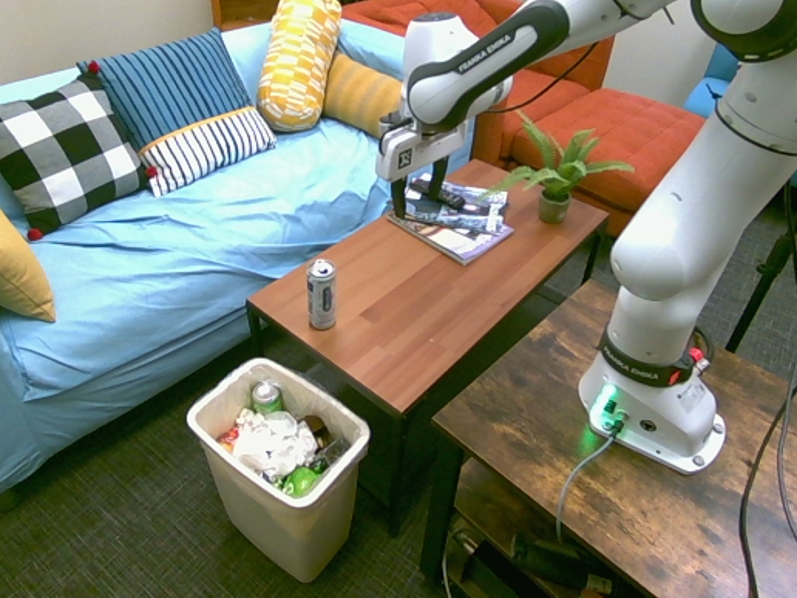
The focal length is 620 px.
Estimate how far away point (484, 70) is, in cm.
78.8
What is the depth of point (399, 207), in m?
1.09
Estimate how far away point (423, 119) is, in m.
0.86
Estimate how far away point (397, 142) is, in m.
0.98
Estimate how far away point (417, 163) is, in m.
1.04
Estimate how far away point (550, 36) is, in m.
0.73
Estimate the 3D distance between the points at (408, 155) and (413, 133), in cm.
3.7
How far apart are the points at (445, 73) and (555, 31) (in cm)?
15.3
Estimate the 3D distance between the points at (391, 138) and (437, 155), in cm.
12.2
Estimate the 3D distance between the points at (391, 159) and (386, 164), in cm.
1.1
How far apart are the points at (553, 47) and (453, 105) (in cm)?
15.0
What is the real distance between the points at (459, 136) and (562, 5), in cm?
39.3
